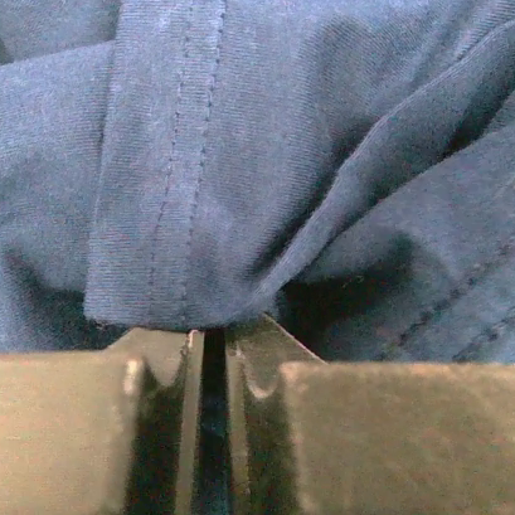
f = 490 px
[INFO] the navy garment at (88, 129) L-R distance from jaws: 1.0 in to the left.
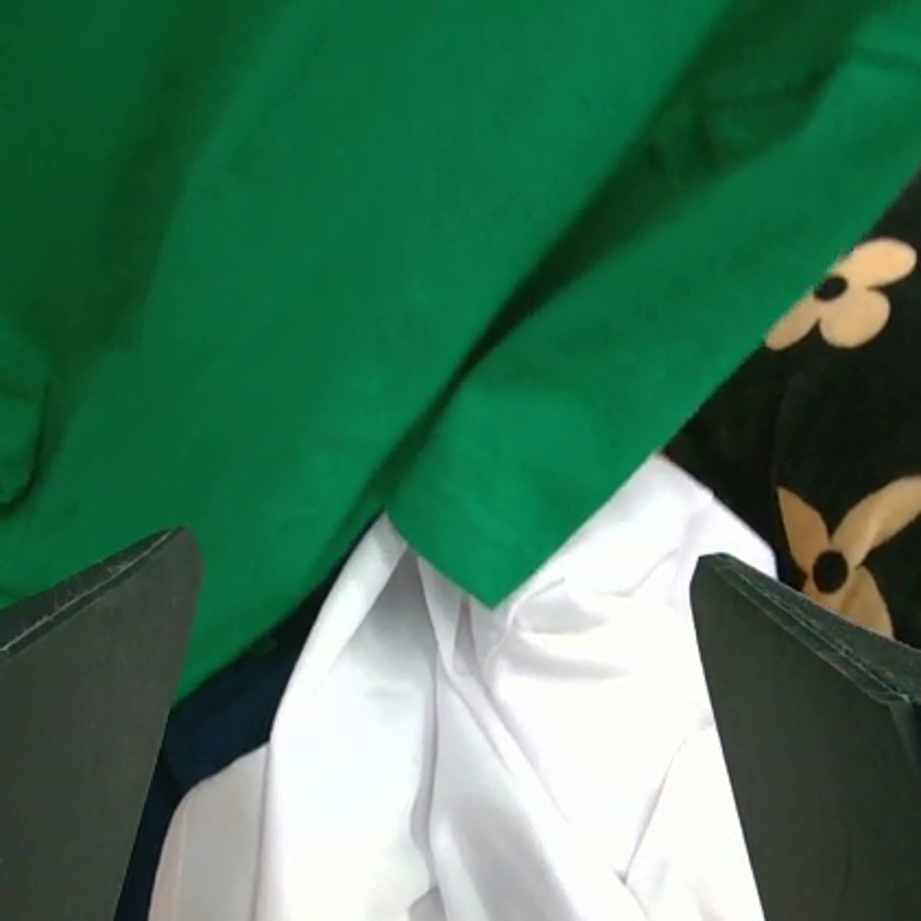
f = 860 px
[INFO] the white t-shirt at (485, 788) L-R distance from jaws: 0.4 in to the right.
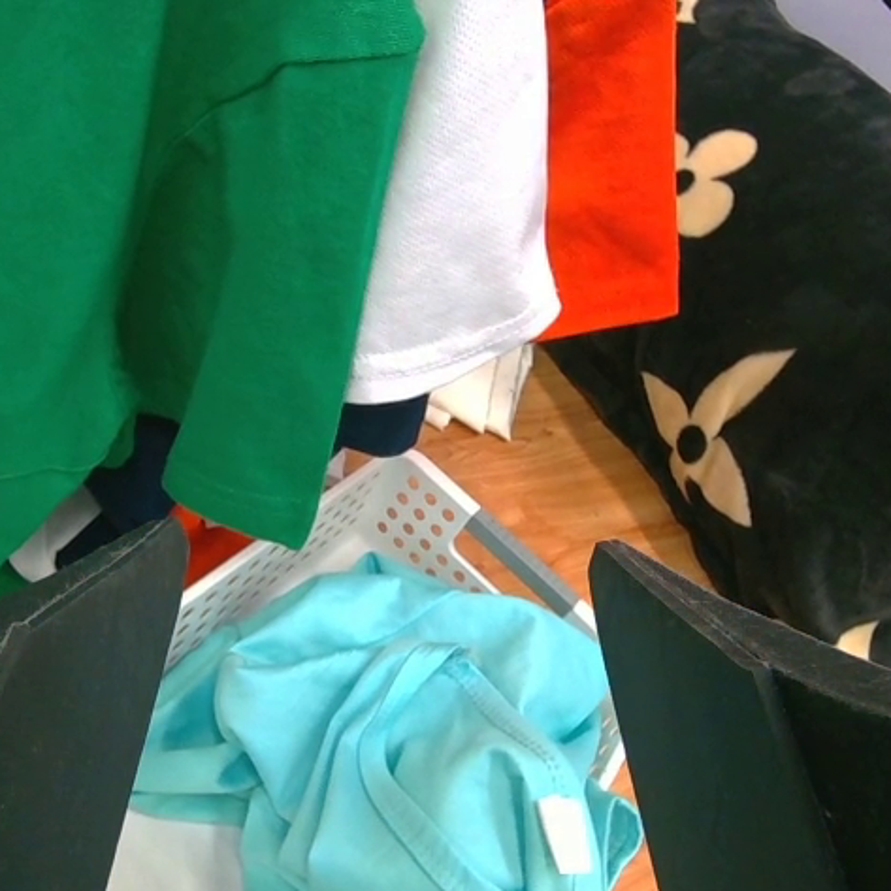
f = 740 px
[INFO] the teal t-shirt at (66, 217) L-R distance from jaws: 3.7 in to the left.
